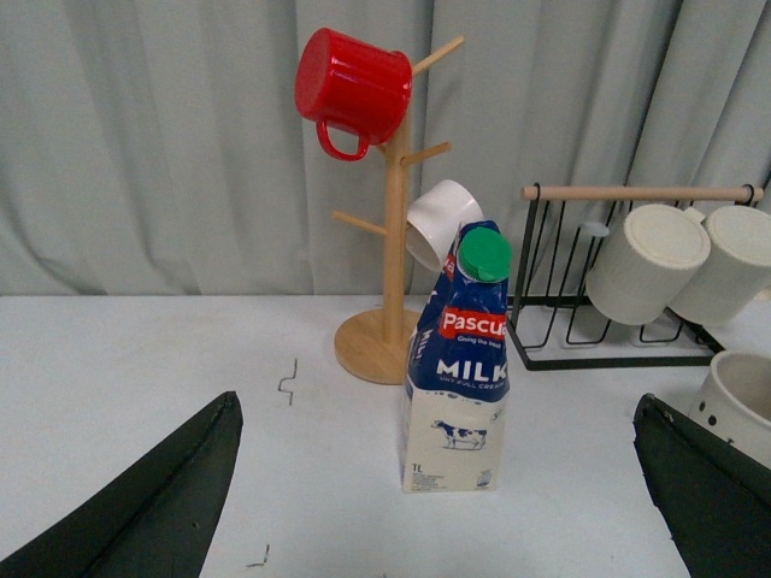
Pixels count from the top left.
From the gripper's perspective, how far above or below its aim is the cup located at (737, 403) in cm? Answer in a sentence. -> Jog 17.2 centimetres down.
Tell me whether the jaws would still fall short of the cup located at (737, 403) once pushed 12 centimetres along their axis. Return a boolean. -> true
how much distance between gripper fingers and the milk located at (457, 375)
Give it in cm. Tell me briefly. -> Estimated at 20.2 centimetres.
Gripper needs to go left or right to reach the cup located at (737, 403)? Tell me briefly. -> Right, as far as I can tell.
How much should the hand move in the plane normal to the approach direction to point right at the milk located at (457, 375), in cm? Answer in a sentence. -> It's 3.6 centimetres right and 12.2 centimetres down.
